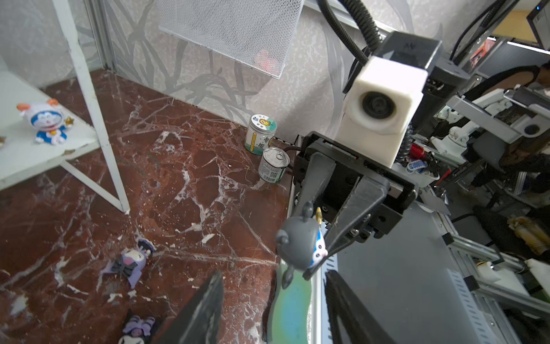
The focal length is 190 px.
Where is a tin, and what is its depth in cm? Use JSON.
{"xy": [276, 160], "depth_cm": 51.1}
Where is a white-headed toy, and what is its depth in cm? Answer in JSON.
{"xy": [52, 135], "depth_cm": 22.9}
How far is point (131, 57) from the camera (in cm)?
68.1
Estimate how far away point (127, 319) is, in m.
0.261
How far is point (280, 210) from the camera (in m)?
0.485
